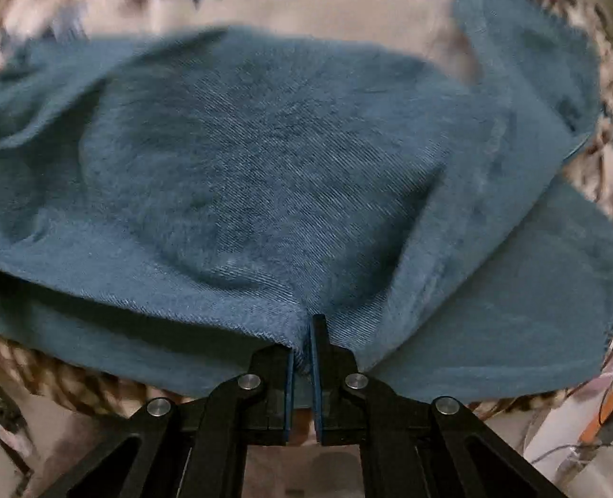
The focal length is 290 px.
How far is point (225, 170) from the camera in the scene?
0.097 meters

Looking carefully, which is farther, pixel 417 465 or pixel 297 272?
pixel 297 272

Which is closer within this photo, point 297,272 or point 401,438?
point 401,438

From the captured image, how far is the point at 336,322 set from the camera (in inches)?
3.87

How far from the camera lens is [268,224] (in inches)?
3.86

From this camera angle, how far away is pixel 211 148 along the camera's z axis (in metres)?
0.096

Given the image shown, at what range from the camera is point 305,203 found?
9.7 cm

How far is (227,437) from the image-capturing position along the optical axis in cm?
5.0

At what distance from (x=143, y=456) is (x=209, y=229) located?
75 millimetres

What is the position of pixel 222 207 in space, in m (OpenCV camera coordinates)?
(-0.029, -0.014, 0.098)

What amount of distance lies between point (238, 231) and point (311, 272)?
0.028m

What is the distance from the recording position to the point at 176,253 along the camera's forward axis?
96mm

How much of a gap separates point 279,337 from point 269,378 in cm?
1.4

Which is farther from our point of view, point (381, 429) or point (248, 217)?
point (248, 217)

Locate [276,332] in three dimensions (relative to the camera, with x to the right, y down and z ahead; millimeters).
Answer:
(-9, 25, 85)

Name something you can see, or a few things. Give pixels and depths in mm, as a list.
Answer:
- pants (257,154): 96 mm

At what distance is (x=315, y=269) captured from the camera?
0.319 ft

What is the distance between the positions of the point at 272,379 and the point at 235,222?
5.3 cm
